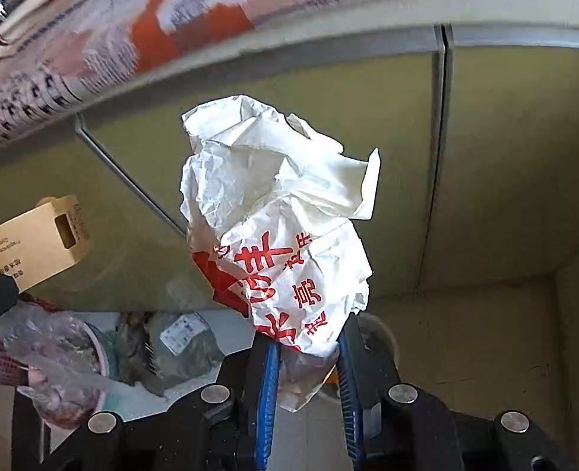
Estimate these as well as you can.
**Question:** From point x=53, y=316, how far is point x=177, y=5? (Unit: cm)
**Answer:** 99.1 cm

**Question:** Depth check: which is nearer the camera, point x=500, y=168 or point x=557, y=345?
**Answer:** point x=500, y=168

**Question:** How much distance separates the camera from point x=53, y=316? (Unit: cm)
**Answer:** 88.0 cm

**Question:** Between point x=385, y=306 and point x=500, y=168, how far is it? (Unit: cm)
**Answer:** 50.9 cm

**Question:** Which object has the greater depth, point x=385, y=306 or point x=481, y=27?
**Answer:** point x=385, y=306

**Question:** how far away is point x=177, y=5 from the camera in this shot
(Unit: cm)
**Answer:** 19.9 cm

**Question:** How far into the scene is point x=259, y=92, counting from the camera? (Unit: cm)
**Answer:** 28.0 cm

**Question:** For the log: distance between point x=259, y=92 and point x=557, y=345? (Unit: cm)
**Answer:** 83.0 cm

